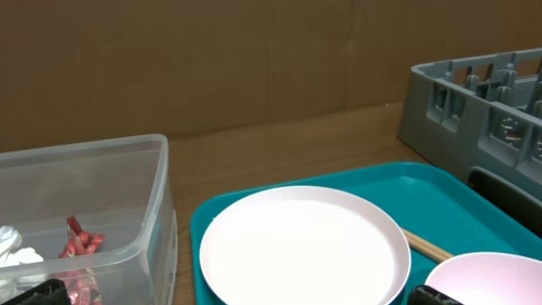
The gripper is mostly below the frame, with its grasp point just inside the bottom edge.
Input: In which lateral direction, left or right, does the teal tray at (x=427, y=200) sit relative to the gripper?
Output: right
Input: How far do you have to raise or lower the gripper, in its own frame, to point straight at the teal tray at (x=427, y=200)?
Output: down: 12.6 centimeters
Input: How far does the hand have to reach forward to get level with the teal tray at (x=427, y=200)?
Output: 26.9 centimeters
